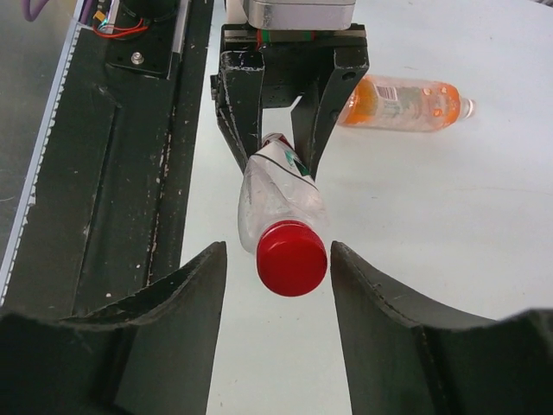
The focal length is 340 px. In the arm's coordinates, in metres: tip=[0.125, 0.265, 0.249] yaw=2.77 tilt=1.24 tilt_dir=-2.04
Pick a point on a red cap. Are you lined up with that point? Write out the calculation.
Red cap: pixel (292, 261)
Spot straight below the gripper: (277, 247)
Gap right in the image: about 0.006 m
Gap up in the image: about -0.006 m
Image right, in the arm's axes = (cos(yaw), sin(yaw)) = (cos(2.77), sin(2.77)) = (-0.932, 0.363)
Image up, in the arm's axes = (-sin(yaw), cos(yaw)) = (-0.363, -0.932)
Move = gap right * image right + gap up * image up = 0.006 * (-0.932, 0.363) + (-0.006) * (-0.363, -0.932) = (-0.003, 0.008) m
Target = tip + move = (0.125, 0.265) + (-0.003, 0.008) = (0.122, 0.273) m
Distance to move = sqrt((-0.003)^2 + 0.008^2) = 0.009 m
Lined up (within 0.02 m)? 0.009 < 0.02, so yes
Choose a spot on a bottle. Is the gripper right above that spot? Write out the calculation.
Bottle: pixel (281, 207)
Spot straight below the gripper: (277, 247)
Gap right in the image: about 0.010 m
Gap up in the image: about 0.031 m
Image right, in the arm's axes = (cos(yaw), sin(yaw)) = (cos(2.77), sin(2.77)) = (-0.932, 0.363)
Image up, in the arm's axes = (-sin(yaw), cos(yaw)) = (-0.363, -0.932)
Move = gap right * image right + gap up * image up = 0.010 * (-0.932, 0.363) + 0.031 * (-0.363, -0.932) = (-0.021, -0.025) m
Target = tip + move = (0.125, 0.265) + (-0.021, -0.025) = (0.104, 0.240) m
Distance to move = sqrt((-0.021)^2 + (-0.025)^2) = 0.033 m
Lined up (within 0.02 m)? 0.033 >= 0.02, so no
